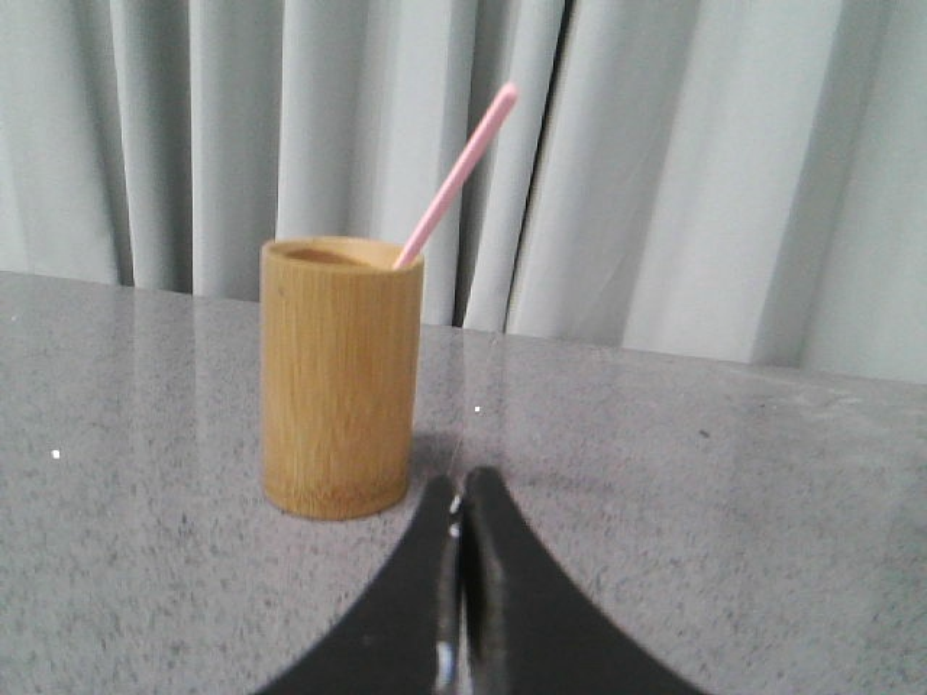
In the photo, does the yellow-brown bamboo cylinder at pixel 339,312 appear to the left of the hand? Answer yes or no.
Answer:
Yes.
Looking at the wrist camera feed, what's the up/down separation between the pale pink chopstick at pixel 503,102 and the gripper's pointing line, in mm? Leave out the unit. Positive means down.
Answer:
-55
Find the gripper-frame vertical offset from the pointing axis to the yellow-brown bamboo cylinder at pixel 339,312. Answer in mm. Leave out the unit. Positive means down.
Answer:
36
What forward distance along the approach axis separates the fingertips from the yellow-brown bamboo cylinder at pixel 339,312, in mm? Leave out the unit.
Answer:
210
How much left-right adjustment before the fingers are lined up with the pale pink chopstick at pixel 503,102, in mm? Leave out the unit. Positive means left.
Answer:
-14
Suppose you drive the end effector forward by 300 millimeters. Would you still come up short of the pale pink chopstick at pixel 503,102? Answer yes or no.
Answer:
No.
